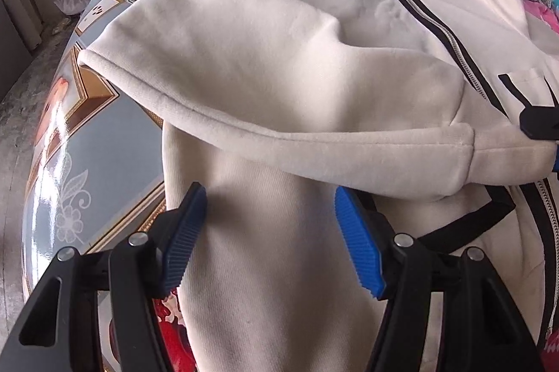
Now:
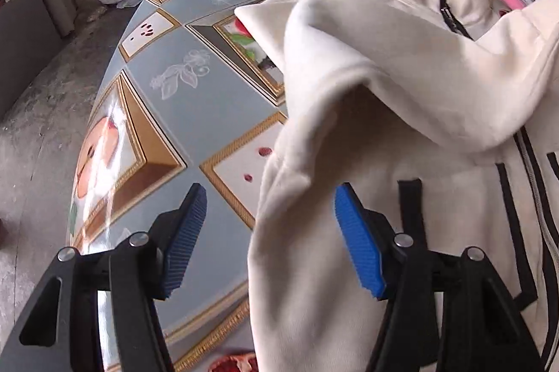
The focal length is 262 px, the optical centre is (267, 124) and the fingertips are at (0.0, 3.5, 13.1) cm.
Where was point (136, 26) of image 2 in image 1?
[89, 10]
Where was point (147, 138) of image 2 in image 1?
[90, 81]
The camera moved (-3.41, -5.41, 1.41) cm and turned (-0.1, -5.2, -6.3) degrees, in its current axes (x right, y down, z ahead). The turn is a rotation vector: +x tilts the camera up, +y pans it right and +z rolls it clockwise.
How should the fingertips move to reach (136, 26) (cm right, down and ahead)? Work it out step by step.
Same point in image 1: (89, 10)
Lens distortion: too large to triangulate
Depth: about 24.7 cm
Right of the camera: about -14.3 cm
Down from the camera: about -10.9 cm
Offset = (right, down, depth) - fingertips = (-14.3, -10.9, 24.7) - (0.0, 3.5, 13.1) = (-14.3, -14.4, 11.6) cm
Would the fingertips close on that exact spot? no
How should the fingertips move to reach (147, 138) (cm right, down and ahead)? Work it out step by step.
Same point in image 1: (90, 81)
Lens distortion: too large to triangulate
Depth: about 15.6 cm
Right of the camera: about -7.7 cm
Down from the camera: about 0.9 cm
Offset = (right, down, depth) - fingertips = (-7.7, 0.9, 15.6) - (0.0, 3.5, 13.1) = (-7.7, -2.6, 2.5) cm
Would the fingertips close on that exact spot? no
